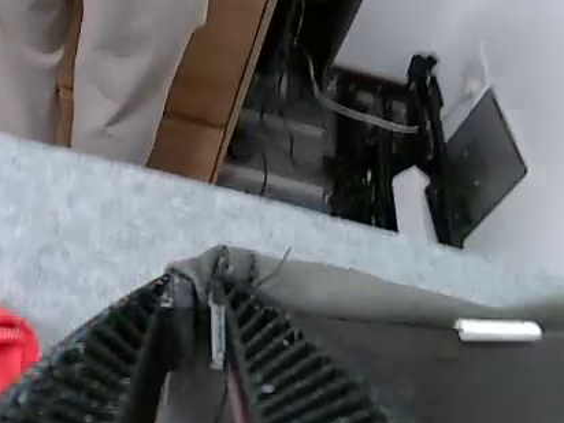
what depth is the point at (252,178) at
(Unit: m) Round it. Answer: 1.47
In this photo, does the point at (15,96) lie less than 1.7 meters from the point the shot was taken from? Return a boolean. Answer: True
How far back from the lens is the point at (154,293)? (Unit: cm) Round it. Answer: 12
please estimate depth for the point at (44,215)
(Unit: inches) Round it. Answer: 19
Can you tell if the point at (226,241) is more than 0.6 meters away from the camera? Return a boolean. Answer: False
